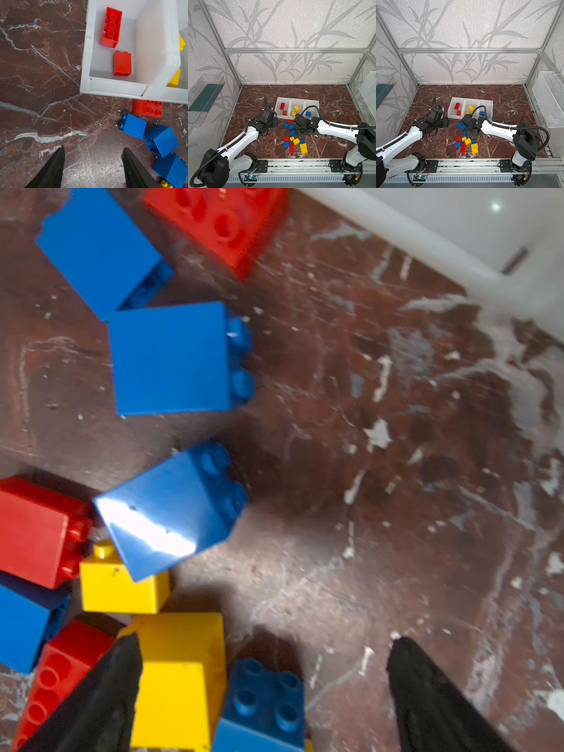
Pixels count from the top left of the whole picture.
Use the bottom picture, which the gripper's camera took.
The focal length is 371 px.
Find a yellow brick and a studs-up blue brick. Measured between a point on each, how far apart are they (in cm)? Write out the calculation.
Yellow brick: at (180, 680), depth ≈ 13.3 cm
Studs-up blue brick: at (260, 708), depth ≈ 14.0 cm
Gap across the image ≈ 3.2 cm
Depth gap = 14.0 - 13.3 = 0.7 cm
Straight-line distance = sqrt(gap across the image^2 + depth gap^2) = sqrt(3.2^2 + 0.7^2) = 3.3 cm
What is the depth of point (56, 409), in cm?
16.1
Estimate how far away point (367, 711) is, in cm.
15.9
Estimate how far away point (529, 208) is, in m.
0.094
